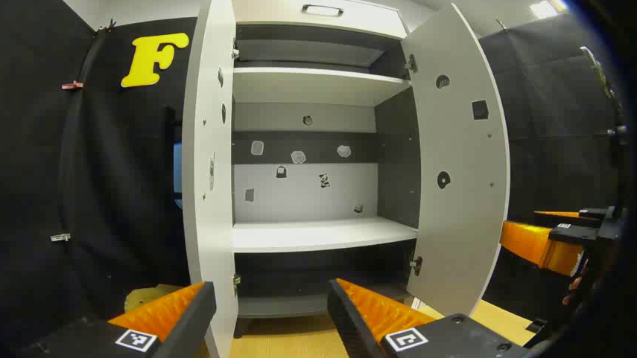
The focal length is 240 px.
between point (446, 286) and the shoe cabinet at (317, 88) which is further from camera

Farther: the shoe cabinet at (317, 88)

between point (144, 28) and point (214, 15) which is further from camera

Farther: point (144, 28)

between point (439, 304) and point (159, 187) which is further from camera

Farther: point (159, 187)

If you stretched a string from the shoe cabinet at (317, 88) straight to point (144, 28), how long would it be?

Around 96.8cm, point to point.

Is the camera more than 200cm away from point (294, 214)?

No

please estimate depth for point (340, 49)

70.3cm or so.

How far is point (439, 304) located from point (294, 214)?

Approximately 56.0cm.

